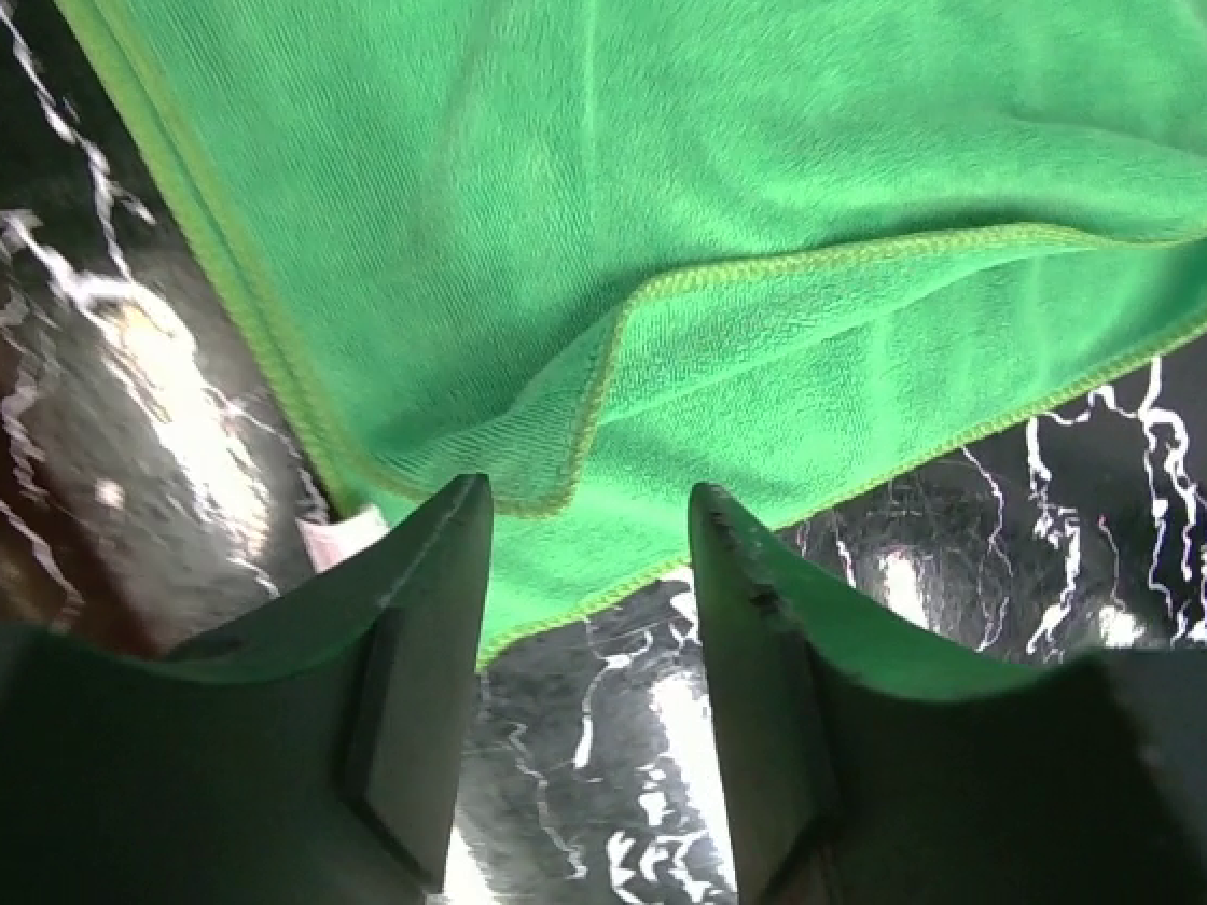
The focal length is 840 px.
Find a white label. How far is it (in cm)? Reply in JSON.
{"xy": [322, 539], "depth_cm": 20.9}
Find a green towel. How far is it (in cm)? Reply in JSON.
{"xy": [600, 188], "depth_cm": 20.8}
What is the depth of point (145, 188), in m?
0.185
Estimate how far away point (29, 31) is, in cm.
17.1
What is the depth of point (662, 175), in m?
0.212
